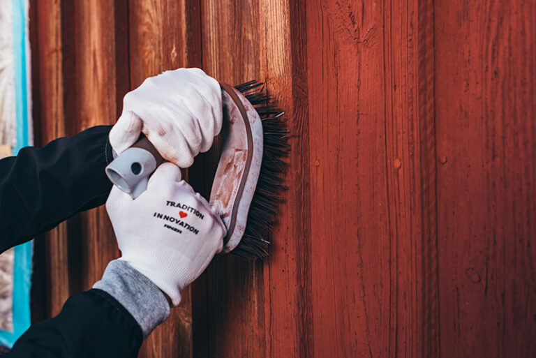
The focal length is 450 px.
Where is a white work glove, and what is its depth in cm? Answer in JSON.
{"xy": [166, 231], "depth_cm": 47.3}
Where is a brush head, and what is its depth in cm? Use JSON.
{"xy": [250, 169], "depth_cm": 53.5}
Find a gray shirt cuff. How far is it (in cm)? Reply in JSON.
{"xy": [135, 294], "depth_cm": 44.5}
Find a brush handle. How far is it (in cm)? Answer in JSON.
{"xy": [135, 167], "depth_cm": 47.2}
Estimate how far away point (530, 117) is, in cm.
39.6
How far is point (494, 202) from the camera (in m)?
0.416
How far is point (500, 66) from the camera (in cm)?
40.9
